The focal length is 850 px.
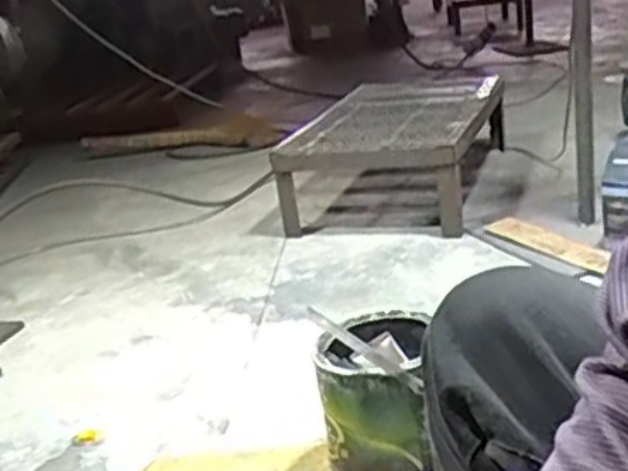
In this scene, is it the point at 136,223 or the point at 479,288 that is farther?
the point at 136,223

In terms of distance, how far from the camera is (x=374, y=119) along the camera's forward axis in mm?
1871

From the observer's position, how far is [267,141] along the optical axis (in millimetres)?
2590

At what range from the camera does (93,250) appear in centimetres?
189.7

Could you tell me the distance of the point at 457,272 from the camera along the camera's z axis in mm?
1576

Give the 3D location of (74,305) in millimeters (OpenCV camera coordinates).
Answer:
(-455, 132, 1618)

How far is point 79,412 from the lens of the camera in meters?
1.20

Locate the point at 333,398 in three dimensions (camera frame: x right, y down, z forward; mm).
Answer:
(22, 183, 949)

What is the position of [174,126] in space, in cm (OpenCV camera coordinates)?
(-42.6, -33.4, 260.0)

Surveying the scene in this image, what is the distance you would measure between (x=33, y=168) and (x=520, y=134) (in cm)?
135.2

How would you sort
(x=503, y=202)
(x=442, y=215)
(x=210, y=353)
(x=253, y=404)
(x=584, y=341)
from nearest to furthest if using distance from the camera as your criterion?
(x=584, y=341) → (x=253, y=404) → (x=210, y=353) → (x=442, y=215) → (x=503, y=202)

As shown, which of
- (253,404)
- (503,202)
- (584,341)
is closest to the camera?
(584,341)

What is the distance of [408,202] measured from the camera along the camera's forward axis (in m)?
1.90

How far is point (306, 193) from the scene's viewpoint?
2.01m

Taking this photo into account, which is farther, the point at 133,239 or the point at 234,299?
the point at 133,239

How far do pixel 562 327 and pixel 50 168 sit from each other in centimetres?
217.6

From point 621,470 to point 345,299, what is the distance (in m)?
1.23

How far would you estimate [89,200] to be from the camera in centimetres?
202.5

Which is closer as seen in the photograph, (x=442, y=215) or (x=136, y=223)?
(x=442, y=215)

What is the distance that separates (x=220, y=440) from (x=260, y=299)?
435mm

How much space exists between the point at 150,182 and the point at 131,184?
2.19 inches

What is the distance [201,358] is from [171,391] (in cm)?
11.0

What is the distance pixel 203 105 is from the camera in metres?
2.73
